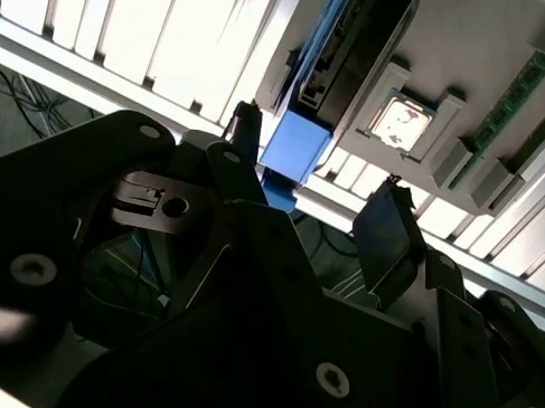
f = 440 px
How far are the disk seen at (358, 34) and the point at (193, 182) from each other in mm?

Just about 91 millimeters.

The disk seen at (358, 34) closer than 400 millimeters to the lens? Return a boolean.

true

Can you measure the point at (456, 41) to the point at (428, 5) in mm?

Best guess: 31 millimeters.

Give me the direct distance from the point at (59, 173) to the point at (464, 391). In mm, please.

The distance is about 80 millimeters.

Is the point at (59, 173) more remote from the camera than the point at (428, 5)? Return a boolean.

false

